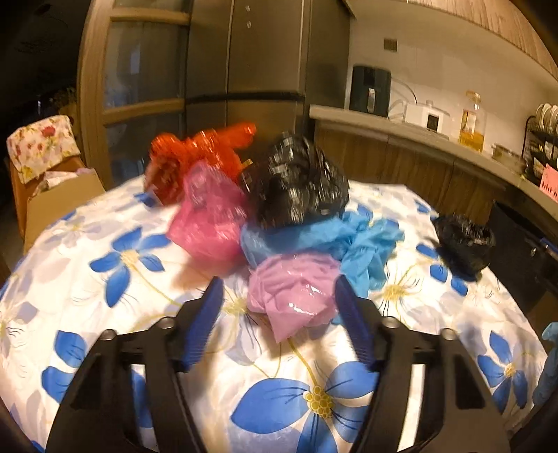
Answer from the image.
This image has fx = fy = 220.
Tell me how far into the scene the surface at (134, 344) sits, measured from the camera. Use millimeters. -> 60 mm
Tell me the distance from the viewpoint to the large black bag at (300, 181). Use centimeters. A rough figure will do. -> 16 cm
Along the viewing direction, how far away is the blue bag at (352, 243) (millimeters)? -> 183 mm
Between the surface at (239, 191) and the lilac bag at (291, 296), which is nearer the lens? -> the lilac bag at (291, 296)
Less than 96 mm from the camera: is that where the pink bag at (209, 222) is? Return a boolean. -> false
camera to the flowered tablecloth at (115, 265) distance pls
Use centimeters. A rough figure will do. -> 16 cm
